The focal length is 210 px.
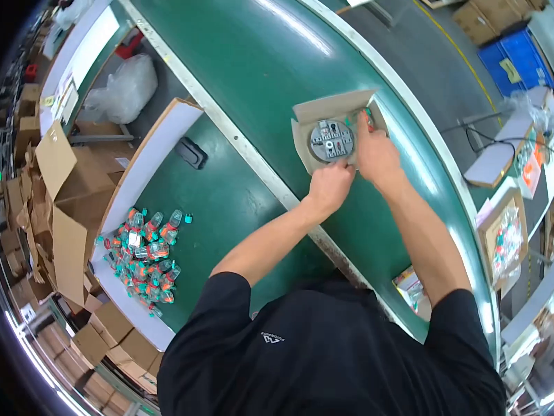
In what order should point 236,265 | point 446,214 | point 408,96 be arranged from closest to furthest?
1. point 236,265
2. point 408,96
3. point 446,214

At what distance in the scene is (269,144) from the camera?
0.529 m

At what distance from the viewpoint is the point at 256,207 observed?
0.571m

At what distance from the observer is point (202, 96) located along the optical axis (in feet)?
1.705

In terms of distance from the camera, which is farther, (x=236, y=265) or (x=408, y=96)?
(x=408, y=96)

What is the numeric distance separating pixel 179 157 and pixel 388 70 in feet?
2.096

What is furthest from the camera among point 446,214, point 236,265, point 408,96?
point 446,214

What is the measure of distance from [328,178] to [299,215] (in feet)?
0.304

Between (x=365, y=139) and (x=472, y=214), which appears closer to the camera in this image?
(x=365, y=139)

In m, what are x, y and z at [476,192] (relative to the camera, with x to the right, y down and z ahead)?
(0.631, -0.050, 0.454)

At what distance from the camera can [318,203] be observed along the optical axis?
1.337 feet

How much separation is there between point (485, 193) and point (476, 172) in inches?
4.23

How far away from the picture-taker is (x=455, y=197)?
1.585 feet

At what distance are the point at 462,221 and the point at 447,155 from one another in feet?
0.798

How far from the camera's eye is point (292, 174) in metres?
0.541

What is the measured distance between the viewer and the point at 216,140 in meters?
0.542

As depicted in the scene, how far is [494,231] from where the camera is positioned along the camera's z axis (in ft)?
1.528

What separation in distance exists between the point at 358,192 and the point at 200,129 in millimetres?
464

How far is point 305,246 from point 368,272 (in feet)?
0.710

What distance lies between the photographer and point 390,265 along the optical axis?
0.555 m

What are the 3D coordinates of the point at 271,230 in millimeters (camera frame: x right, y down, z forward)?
(-10, 41, 389)

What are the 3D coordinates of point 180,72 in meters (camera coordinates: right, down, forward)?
(-0.311, -0.408, 0.507)

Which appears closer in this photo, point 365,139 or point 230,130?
point 365,139
